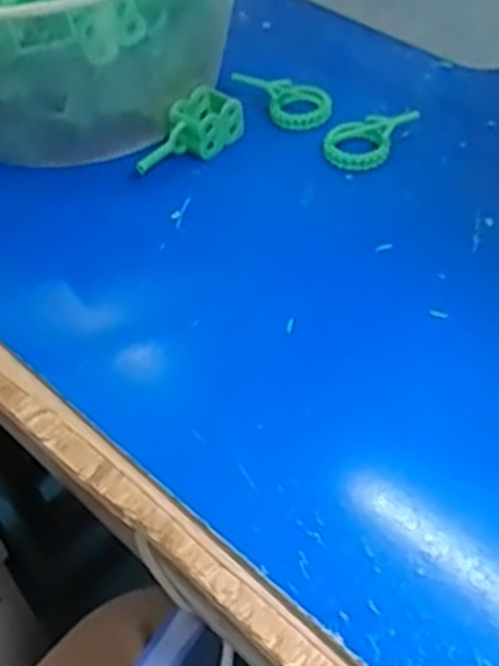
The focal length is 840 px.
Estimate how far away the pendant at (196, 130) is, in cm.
31.6
